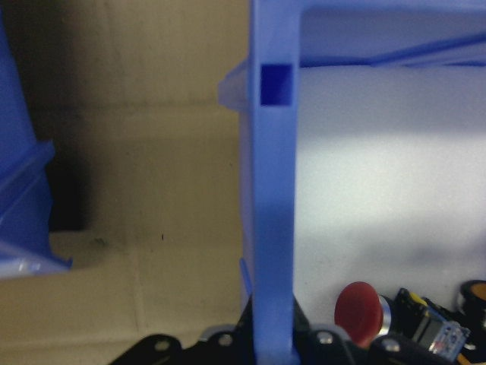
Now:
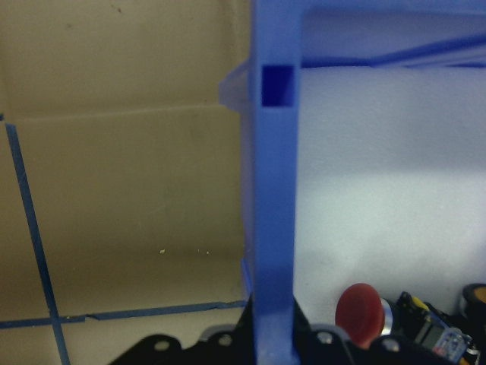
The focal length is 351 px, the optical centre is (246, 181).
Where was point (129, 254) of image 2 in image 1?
out of view
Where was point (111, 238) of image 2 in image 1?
out of view
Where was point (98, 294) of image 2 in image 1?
out of view
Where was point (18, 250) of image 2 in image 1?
out of view
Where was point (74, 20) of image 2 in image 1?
out of view
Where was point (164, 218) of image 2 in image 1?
out of view
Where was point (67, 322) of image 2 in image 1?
out of view
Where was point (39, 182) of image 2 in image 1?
out of view
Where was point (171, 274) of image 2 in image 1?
out of view
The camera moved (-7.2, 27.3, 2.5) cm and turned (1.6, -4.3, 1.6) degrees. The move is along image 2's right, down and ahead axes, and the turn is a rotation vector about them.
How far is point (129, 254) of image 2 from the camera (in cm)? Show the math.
Match in image 1: out of view, so can't triangulate
Depth by eye ≈ 39.7 cm
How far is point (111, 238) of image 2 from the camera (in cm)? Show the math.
Match in image 1: out of view, so can't triangulate
Depth by eye ≈ 39.2 cm
